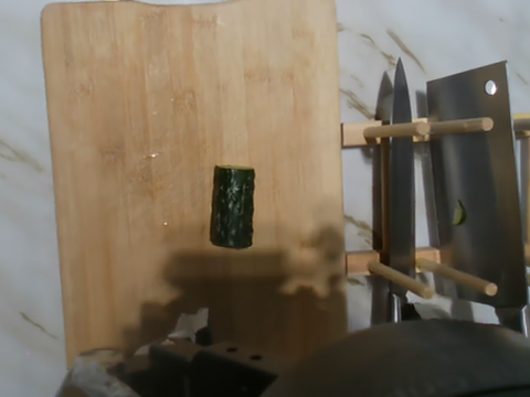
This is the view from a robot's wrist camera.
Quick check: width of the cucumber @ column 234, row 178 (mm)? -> about 32mm
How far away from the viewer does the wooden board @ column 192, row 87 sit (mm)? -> about 402mm
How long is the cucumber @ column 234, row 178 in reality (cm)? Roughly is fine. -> about 6cm
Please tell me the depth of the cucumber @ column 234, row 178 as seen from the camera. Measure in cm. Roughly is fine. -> about 38cm
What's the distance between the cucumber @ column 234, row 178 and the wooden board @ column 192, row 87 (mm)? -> about 84mm
